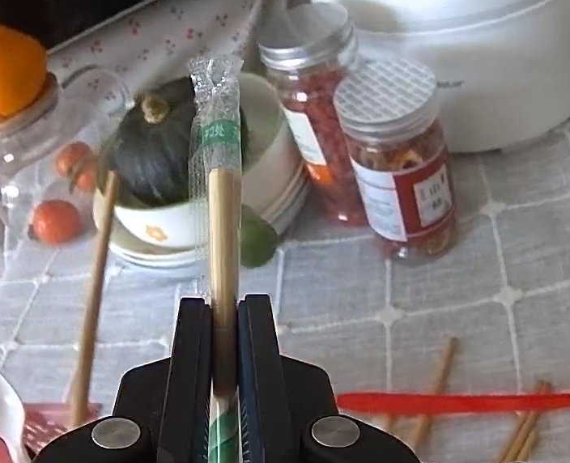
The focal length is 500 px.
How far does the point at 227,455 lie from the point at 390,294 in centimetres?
26.1

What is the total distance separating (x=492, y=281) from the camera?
0.349 metres

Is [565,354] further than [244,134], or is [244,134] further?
[244,134]

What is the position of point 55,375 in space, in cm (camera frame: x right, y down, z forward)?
(-16.2, 10.8, 39.8)

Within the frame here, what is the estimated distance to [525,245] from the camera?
1.172 ft

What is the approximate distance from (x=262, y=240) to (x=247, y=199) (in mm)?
42

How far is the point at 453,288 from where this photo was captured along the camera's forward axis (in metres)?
0.356

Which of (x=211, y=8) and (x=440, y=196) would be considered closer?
(x=440, y=196)

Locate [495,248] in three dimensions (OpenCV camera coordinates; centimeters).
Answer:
(13.5, 1.4, 36.4)

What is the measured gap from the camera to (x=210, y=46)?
63.8 cm

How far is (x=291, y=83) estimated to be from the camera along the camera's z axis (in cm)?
34.5

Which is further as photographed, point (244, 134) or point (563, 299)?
point (244, 134)

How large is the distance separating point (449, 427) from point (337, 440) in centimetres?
23.8

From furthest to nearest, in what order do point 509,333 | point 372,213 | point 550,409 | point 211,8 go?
point 211,8
point 372,213
point 509,333
point 550,409

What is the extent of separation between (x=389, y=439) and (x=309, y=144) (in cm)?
30.4

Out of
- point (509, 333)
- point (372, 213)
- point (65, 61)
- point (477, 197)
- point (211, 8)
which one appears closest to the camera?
point (509, 333)

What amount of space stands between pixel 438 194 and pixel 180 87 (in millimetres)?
198

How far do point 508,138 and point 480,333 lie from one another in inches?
5.93

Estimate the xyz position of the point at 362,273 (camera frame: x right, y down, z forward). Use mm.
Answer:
(51, 28, 388)

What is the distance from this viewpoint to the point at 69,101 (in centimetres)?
48.4

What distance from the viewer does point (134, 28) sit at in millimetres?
594

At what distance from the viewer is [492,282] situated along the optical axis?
1.145 feet

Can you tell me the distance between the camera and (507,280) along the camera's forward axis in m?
0.346
